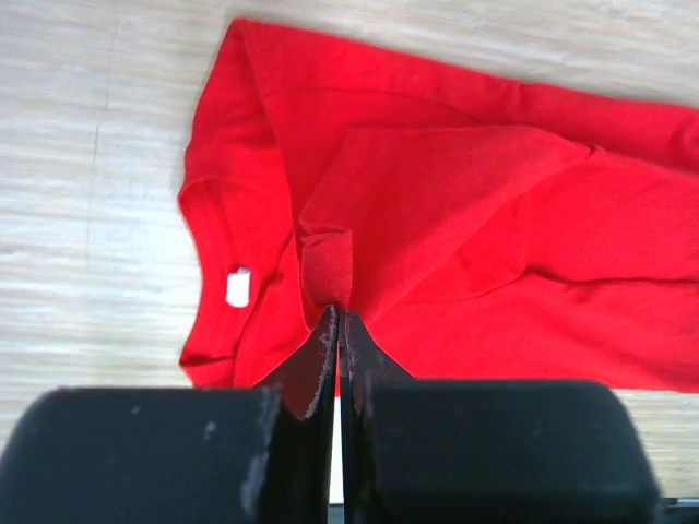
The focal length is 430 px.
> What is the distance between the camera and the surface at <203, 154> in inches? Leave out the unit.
10.9
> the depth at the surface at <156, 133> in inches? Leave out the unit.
11.0
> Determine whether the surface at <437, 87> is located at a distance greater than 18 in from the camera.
no
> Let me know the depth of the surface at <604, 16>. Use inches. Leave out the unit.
11.4
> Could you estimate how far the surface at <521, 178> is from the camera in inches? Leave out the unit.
11.0
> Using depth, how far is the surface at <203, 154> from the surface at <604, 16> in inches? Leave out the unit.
11.3
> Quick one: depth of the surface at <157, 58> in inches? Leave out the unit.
10.4
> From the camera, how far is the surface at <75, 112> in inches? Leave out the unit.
10.6
